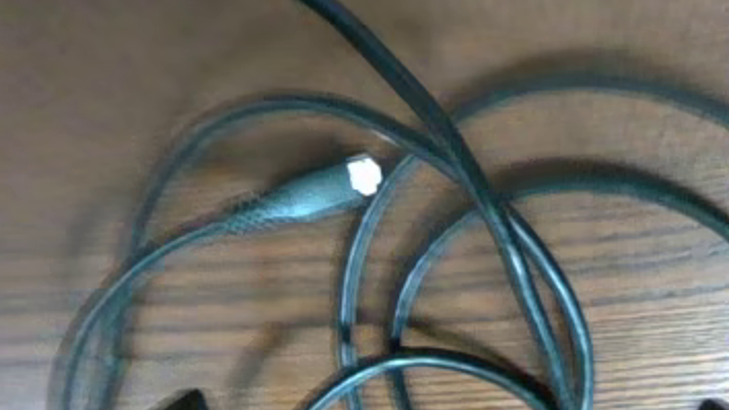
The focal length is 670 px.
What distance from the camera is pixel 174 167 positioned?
225 mm

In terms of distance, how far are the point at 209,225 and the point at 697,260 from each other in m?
0.15

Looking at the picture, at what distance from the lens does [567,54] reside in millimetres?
183

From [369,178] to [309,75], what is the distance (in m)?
0.04

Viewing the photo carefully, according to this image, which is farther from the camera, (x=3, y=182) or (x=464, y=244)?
(x=3, y=182)

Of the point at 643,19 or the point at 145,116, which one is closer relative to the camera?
the point at 643,19

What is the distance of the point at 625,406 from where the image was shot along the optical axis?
0.19m

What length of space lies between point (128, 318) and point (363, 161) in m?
0.10

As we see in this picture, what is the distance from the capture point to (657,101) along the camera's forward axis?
177 millimetres

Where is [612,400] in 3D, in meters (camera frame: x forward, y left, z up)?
(0.192, -0.074, -0.059)

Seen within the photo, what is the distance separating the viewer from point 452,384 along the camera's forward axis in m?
0.21

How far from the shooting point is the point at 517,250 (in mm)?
190

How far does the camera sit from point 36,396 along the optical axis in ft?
0.83

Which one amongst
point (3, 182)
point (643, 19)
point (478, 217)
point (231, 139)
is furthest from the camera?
point (3, 182)

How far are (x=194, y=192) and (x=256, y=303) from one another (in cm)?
4.1

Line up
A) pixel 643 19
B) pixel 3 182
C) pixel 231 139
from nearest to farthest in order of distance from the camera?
pixel 643 19, pixel 231 139, pixel 3 182

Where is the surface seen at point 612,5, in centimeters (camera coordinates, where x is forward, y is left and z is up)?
(17.7, -6.9, 5.6)

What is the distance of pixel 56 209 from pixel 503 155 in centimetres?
15.2

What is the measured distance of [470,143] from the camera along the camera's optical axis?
0.20m

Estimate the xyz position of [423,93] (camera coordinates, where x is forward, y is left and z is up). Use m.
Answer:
(0.194, -0.018, 0.032)

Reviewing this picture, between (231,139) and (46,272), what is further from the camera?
(46,272)

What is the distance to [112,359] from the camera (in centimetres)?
24.2
